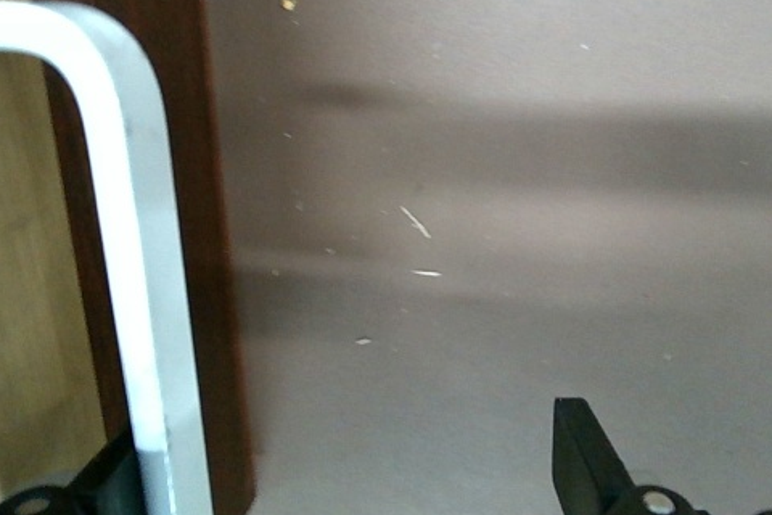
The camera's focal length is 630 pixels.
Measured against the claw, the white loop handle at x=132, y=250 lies left.
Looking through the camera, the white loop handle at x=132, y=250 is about 4 inches away.
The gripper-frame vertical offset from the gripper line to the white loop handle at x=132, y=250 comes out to 2 inches up.
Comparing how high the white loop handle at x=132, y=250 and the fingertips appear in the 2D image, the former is higher.
